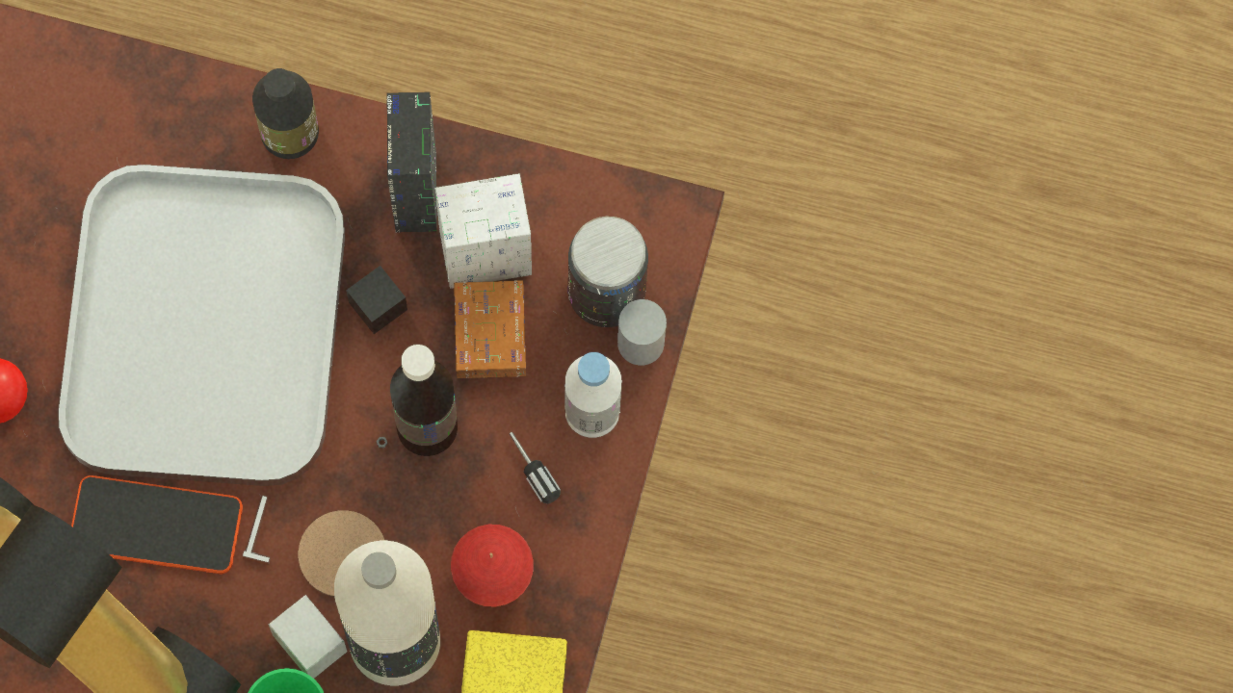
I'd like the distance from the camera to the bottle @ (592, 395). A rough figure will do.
3.2 m

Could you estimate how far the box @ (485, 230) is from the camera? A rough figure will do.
3.3 m

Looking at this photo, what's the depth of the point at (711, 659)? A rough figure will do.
4.1 m

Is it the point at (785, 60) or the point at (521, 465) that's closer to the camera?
the point at (521, 465)

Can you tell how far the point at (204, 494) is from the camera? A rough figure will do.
3.3 m

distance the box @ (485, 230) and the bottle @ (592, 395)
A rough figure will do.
0.2 m

